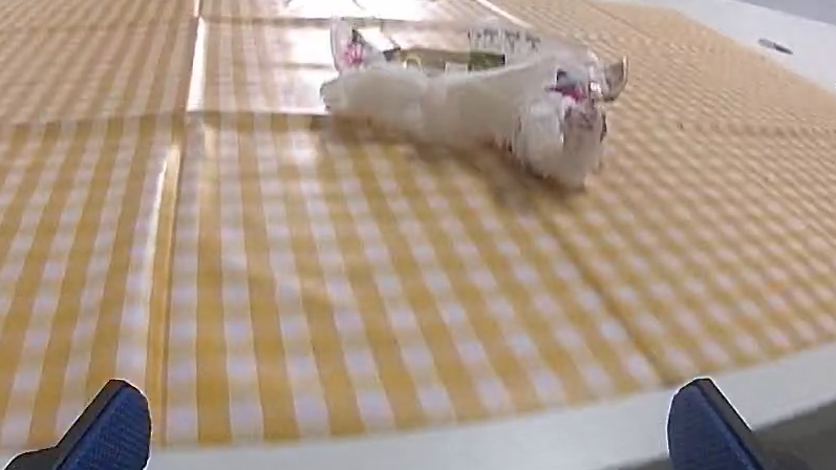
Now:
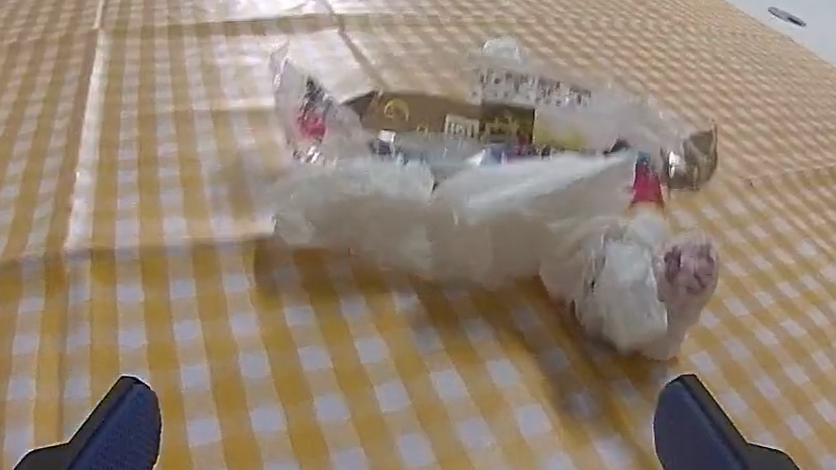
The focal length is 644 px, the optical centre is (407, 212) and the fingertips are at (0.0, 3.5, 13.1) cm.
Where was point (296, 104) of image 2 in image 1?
[342, 43]
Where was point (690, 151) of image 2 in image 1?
[608, 77]
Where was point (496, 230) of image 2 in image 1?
[463, 100]
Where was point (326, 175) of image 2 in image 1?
[359, 73]
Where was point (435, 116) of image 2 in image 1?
[439, 63]
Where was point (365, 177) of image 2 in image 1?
[383, 71]
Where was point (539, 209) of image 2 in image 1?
[490, 86]
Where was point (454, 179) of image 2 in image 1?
[439, 77]
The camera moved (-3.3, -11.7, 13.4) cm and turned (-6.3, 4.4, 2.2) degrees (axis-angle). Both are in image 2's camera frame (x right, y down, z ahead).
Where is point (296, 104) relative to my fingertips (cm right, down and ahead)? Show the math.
Match in image 1: (342, 43)
Lens distortion: small
Without the rotation = (342, 43) rotated by (6.3, -4.4, -2.2) degrees = (280, -34)
Disparity in y = -34 - 104 = -138 px
Pixels from centre = -34 - 212 = -246 px
Depth = (focal length · move down - pixels from centre · move ahead) / disparity = (644 · (-11.7) - (-246) · 13.4) / (-138) = (-7534.8 - (-3296.4)) / (-138) = -4238.4 / (-138) = 30.7 cm
Right of the camera ≈ -5.4 cm
Down from the camera ≈ -5.3 cm
From the fingertips = (right, down, depth) - fingertips = (-5.4, -5.3, 30.7) - (0.0, 3.5, 13.1) = (-5.4, -8.8, 17.6) cm
Between the fingers? no
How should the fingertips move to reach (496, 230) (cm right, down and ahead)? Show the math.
Match in image 1: (463, 100)
Lens distortion: small
Without the rotation = (463, 100) rotated by (6.3, -4.4, -2.2) degrees = (408, 25)
Disparity in y = 25 - 230 = -205 px
Pixels from centre = 25 - 212 = -187 px
Depth = (focal length · move down - pixels from centre · move ahead) / disparity = (644 · (-11.7) - (-187) · 13.4) / (-205) = (-7534.8 - (-2505.8)) / (-205) = -5029 / (-205) = 24.5 cm
Right of the camera = (x - centre x) · depth / focal length = (496 - 407) · 24.5 / 644 = 3.4 cm
Down from the camera = (y - centre y) · depth / focal length = (230 - 212) · 24.5 / 644 = 0.7 cm
From the fingertips = (right, down, depth) - fingertips = (3.4, 0.7, 24.5) - (0.0, 3.5, 13.1) = (3.4, -2.8, 11.4) cm
Between the fingers? no
